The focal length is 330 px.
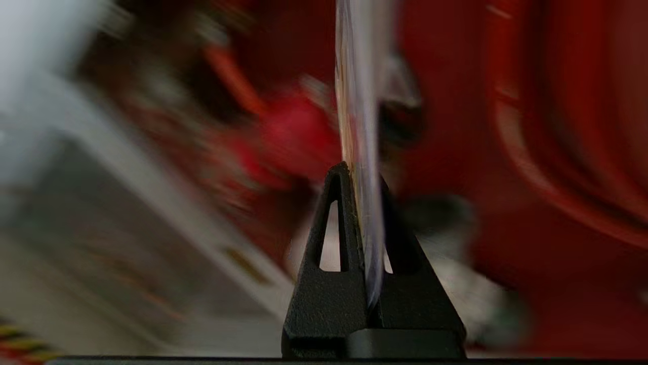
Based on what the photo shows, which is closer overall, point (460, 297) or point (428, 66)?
point (428, 66)

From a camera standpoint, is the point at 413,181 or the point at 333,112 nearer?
the point at 333,112

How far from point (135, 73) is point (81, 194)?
20.2 cm

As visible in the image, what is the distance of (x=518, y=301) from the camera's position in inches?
20.34

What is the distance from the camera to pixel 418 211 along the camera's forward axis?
17.65 inches

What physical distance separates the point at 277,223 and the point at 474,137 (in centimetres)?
28.4

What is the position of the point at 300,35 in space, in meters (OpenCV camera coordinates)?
(-0.026, -0.158, 0.356)

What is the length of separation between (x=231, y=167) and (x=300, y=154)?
4.54 inches

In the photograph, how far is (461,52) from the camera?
12.69 inches

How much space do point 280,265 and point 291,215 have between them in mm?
76

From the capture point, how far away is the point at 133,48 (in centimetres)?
34.1

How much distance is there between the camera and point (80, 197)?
45.1cm

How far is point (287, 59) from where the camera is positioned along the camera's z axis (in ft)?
1.24

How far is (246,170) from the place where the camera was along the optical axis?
378 mm

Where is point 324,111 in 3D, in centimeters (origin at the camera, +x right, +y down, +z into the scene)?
(0.0, -6.5, 30.5)

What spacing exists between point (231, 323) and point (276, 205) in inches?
10.61

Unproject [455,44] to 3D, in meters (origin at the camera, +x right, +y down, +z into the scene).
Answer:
(0.128, -0.133, 0.318)

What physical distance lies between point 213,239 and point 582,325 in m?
0.54

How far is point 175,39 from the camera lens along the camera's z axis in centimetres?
33.3

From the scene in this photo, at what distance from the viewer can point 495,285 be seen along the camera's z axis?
50.7cm
